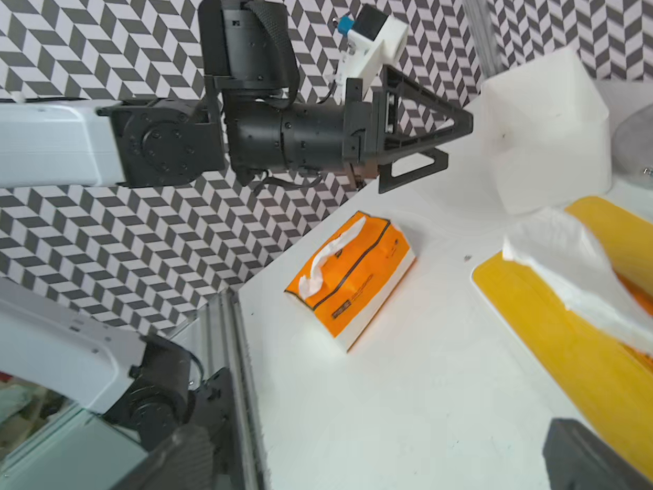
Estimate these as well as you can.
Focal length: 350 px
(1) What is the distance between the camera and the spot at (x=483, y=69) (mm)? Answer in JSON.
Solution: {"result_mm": 734}
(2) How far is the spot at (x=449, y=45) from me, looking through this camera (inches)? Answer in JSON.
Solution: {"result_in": 27.5}
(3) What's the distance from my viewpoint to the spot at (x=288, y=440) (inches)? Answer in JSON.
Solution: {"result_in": 15.7}
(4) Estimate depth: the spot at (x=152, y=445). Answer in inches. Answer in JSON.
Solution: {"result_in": 15.7}
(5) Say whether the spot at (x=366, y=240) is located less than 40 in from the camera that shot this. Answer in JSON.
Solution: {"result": true}
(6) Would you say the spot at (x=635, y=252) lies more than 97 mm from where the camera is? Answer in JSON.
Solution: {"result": true}
